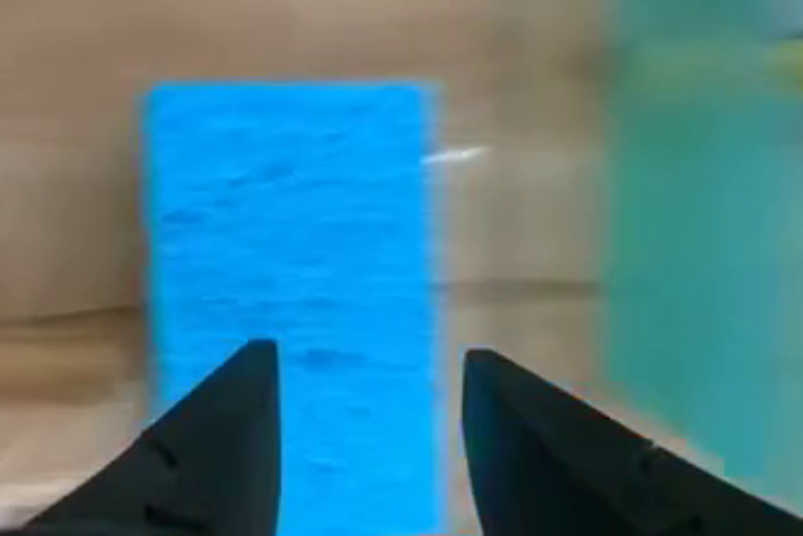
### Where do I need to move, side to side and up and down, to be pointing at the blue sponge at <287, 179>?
1.5 cm left; 1.6 cm up

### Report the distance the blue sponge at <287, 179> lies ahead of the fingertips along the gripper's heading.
4.5 cm

